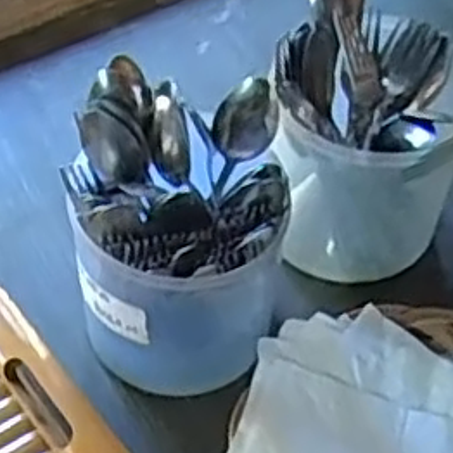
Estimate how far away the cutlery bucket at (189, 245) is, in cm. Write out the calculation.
Endpoints: (167, 80), (167, 397)
Real size ≈ 21.0 cm
Size in pixels = 397 − 80 = 317 px
Focal length ≈ 990 px
Distance from the camera = focal length × real size / size in pixels = 990 × 21.0 / 317 = 65.6 cm
